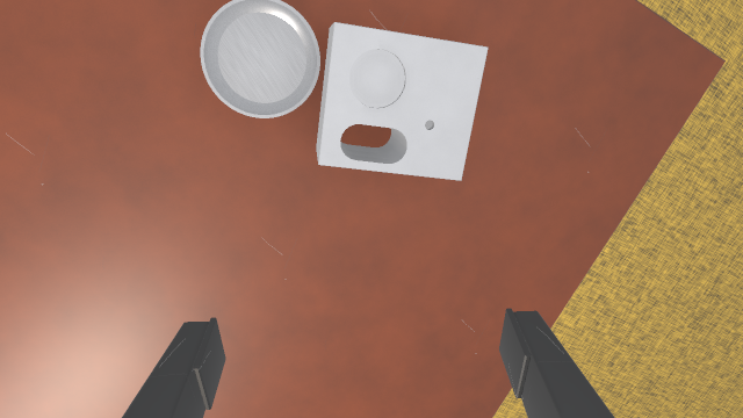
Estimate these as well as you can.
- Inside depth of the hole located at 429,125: 0.5 centimetres
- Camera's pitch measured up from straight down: 19 deg
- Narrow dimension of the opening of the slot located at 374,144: 2.7 centimetres
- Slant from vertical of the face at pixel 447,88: 90 deg
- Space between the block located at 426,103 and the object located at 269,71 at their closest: 0.5 centimetres
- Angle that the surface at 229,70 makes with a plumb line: 90 deg
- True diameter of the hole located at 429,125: 0.7 centimetres
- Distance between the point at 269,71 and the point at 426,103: 13.4 centimetres
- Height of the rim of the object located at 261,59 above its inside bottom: 1.2 centimetres
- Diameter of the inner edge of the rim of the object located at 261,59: 8.6 centimetres
